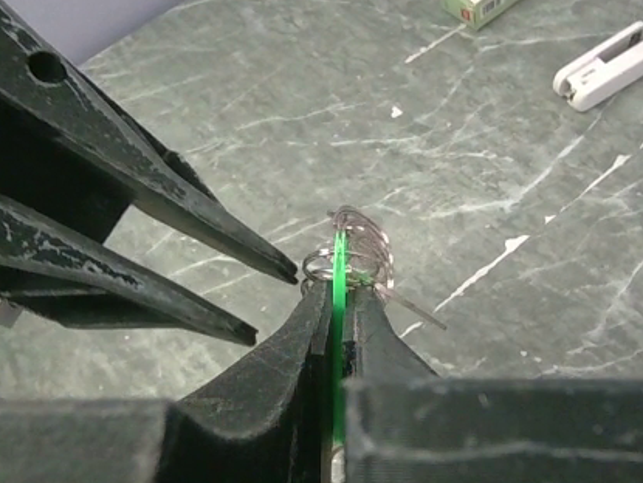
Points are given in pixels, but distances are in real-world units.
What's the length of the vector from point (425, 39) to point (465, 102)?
0.098 meters.
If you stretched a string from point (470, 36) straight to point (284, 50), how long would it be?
0.199 meters.
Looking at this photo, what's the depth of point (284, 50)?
0.657 meters.
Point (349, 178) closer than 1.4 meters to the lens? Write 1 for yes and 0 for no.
1
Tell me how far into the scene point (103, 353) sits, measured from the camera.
0.531 meters.
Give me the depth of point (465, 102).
0.564 meters.
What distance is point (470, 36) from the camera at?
0.604 meters.
